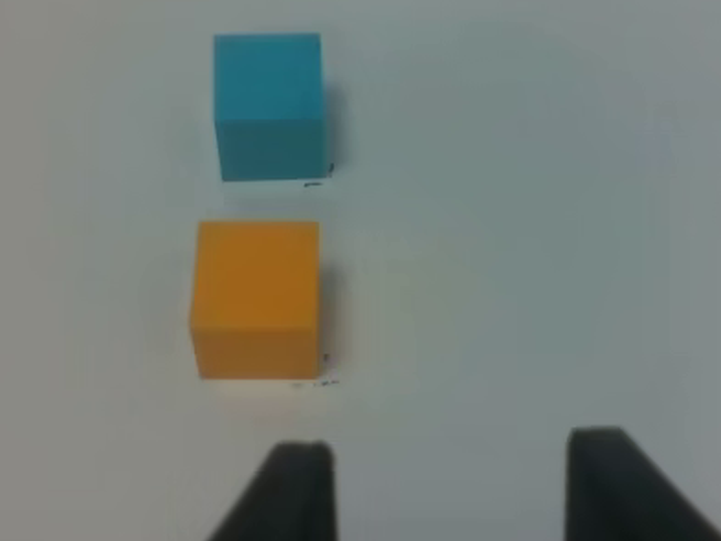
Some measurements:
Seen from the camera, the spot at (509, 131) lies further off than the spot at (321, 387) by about 6cm.
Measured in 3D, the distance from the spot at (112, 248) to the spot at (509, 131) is 16cm.
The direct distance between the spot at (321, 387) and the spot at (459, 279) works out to 7cm.
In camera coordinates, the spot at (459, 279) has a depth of 42cm.
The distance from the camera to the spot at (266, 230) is 38cm.
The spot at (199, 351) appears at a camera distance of 37cm.
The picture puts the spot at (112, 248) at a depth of 42cm.
